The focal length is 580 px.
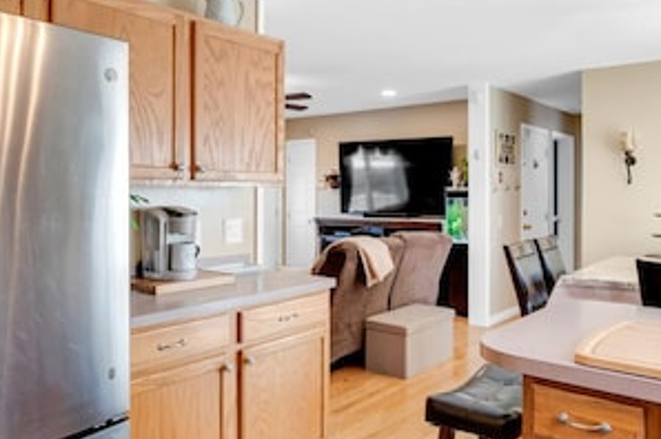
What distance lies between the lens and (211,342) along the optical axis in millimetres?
2154

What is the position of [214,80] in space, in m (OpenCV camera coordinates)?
(-0.51, -0.62, 2.57)

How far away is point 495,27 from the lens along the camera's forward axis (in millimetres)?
3758

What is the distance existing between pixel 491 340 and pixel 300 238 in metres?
6.88

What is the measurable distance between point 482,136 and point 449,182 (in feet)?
4.36

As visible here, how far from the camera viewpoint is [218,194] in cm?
299

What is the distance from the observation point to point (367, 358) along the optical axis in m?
4.18

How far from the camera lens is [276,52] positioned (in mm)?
2846

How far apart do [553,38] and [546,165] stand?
3.04 meters

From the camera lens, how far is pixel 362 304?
164 inches

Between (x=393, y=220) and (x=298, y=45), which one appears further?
(x=393, y=220)

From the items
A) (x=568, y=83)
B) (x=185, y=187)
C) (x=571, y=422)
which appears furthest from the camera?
(x=568, y=83)

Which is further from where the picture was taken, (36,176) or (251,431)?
(251,431)

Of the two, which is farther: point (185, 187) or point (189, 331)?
point (185, 187)

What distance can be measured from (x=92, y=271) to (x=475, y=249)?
4622mm

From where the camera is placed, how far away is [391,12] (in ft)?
11.5

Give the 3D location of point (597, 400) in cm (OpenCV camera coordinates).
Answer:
(57, 38, 122)

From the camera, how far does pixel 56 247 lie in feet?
4.72

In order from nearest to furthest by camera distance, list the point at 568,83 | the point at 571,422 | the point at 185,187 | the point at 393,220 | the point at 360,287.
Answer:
the point at 571,422
the point at 185,187
the point at 360,287
the point at 568,83
the point at 393,220

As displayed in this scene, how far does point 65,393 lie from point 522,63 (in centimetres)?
436

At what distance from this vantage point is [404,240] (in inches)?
174

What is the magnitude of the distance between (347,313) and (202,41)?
7.21 ft

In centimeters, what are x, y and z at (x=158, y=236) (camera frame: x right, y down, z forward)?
(-72, 7, 246)
